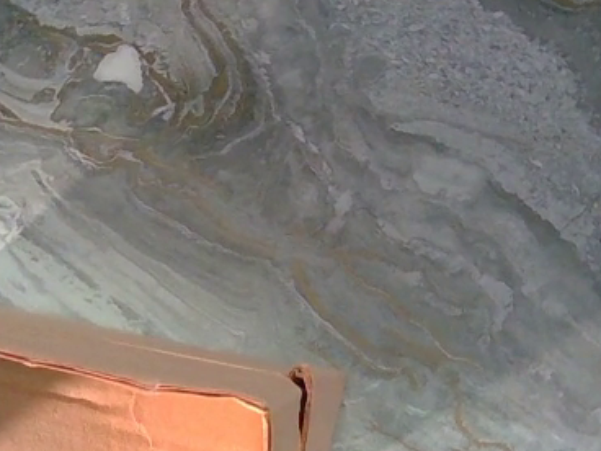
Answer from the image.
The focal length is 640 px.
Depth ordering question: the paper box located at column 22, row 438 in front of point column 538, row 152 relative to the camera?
yes
